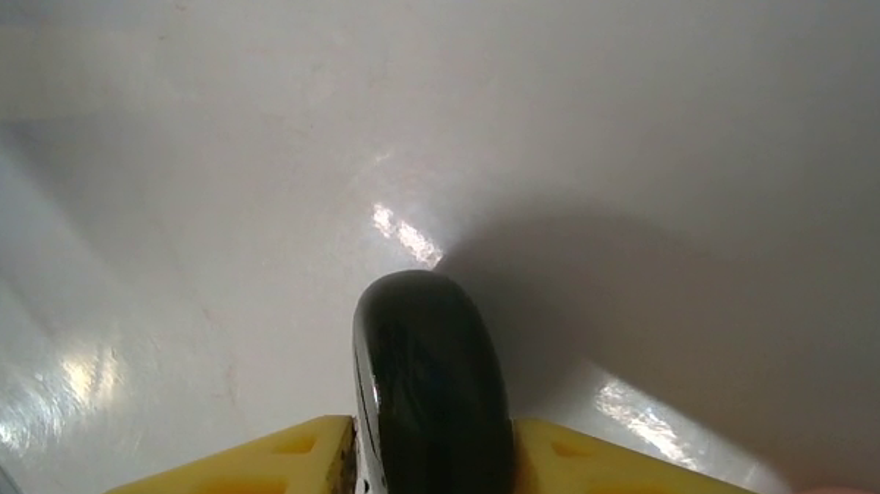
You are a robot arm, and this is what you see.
1. how far up or down should you move the gripper, in its own frame, to line up on the glossy black earbud? A rough figure will do.
1 cm up.
